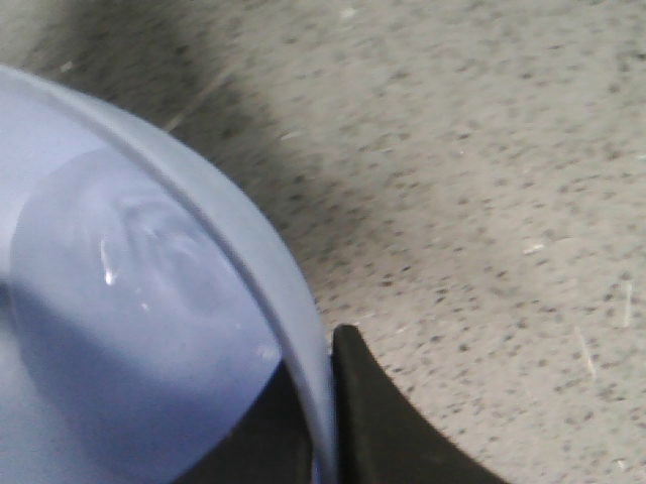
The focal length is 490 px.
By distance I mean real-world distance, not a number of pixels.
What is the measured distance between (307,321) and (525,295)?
0.267 feet

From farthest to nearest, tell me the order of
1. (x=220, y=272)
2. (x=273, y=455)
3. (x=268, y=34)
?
(x=268, y=34)
(x=220, y=272)
(x=273, y=455)

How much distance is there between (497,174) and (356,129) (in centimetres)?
4.6

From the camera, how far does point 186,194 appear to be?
0.269 feet

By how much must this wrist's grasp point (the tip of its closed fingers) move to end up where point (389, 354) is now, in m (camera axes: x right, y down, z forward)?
(0.020, 0.009, 0.049)

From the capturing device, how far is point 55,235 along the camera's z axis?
148 millimetres

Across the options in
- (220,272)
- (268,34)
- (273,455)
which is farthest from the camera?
(268,34)

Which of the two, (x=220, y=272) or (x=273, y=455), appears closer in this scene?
(x=273, y=455)

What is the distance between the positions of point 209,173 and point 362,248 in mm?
75

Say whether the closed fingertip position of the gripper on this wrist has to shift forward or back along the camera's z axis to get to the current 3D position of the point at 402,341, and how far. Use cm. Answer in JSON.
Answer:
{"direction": "forward", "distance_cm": 4.7}

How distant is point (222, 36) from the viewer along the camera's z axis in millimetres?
168

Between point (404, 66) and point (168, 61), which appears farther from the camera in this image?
point (168, 61)

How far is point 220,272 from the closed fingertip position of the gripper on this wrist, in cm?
4.5

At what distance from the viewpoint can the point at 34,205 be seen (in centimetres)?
14.5

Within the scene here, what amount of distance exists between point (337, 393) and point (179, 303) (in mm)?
72

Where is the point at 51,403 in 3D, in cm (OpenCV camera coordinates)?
(-8.4, 5.3, 15.3)

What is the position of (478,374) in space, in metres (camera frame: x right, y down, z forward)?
(0.048, 0.046, 0.158)

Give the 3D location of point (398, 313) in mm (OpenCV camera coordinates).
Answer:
(24, 27, 163)

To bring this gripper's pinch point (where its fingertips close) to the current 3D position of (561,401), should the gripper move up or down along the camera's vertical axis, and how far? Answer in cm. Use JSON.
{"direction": "down", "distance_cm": 2.0}

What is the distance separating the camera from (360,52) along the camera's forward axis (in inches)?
6.15

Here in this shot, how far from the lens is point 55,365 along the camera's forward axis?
0.153 m

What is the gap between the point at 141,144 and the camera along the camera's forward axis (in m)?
0.083

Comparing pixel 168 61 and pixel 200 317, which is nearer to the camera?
pixel 200 317

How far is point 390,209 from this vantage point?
16.0cm

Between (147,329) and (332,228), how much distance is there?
6.6 cm

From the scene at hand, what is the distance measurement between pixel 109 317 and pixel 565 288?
0.449ft

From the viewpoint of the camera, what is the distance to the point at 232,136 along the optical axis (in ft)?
0.565
